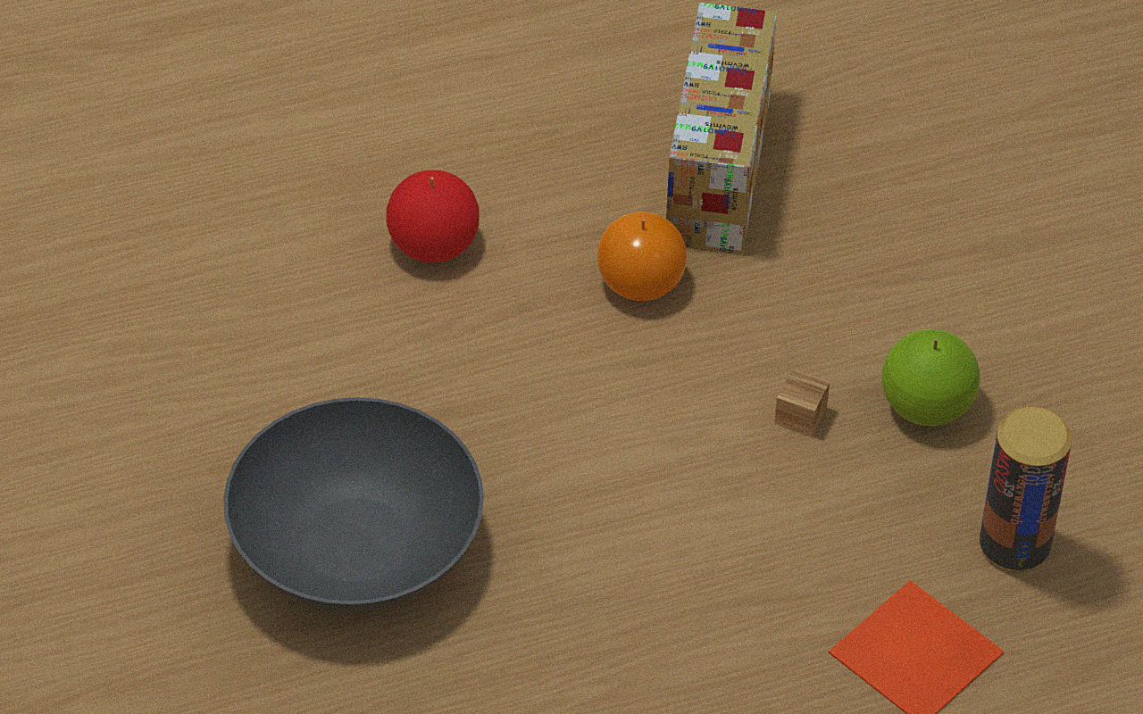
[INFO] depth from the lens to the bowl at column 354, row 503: 8.7 feet
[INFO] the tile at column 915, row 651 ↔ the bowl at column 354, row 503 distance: 1.4 feet
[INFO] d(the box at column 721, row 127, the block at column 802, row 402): 0.8 feet
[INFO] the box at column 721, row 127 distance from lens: 9.1 feet
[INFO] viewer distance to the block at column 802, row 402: 8.9 feet
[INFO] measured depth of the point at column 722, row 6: 9.4 feet
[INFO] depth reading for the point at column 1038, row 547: 8.6 feet
